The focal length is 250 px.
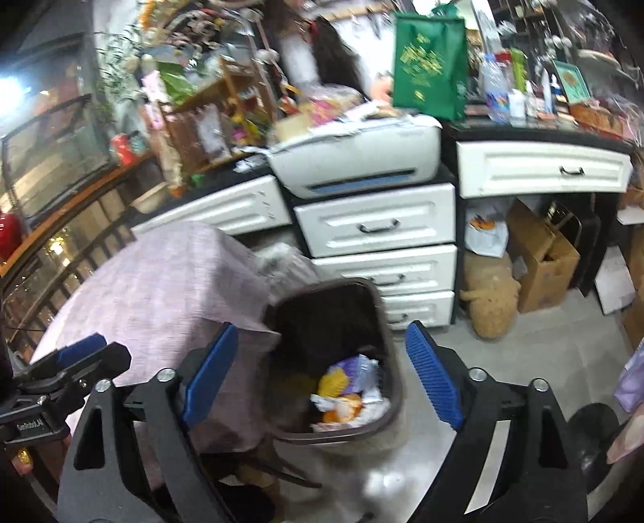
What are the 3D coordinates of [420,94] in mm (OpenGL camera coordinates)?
(253, 431, -500)

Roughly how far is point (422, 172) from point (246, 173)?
0.461m

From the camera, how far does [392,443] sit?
0.454 metres

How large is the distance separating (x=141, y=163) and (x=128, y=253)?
2.296 feet

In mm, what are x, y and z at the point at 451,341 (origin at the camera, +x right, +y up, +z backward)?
(487, -308, -816)

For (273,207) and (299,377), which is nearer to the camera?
(299,377)

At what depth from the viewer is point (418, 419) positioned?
631 mm

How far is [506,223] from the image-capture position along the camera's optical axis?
31.79 inches

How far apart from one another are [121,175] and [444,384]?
137.1 centimetres

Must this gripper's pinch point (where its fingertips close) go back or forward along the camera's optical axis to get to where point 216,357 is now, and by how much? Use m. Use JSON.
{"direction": "back", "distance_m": 0.039}

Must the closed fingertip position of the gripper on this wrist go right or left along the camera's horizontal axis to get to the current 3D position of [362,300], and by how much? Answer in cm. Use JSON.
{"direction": "right", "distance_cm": 7.5}

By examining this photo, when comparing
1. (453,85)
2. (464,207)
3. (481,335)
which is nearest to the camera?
(453,85)

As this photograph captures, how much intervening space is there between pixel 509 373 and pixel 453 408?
2.932ft

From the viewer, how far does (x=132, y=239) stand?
1.369m

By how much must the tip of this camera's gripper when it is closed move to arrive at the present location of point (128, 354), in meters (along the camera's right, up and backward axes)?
(-0.116, -0.019, 0.025)

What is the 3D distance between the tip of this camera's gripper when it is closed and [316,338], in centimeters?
43.8

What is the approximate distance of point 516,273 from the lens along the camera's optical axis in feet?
2.498

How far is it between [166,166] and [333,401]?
0.924 m

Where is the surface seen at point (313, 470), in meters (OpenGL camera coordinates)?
(-0.030, -0.666, -0.575)

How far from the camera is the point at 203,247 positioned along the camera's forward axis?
1.245 ft

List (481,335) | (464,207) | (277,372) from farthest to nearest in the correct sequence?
1. (481,335)
2. (464,207)
3. (277,372)

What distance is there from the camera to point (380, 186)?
577 mm

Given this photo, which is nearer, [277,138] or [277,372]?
[277,372]

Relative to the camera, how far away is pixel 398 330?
3.000 feet

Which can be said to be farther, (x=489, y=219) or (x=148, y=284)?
(x=489, y=219)

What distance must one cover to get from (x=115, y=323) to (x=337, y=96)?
764 millimetres

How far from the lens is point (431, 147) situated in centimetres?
46.3
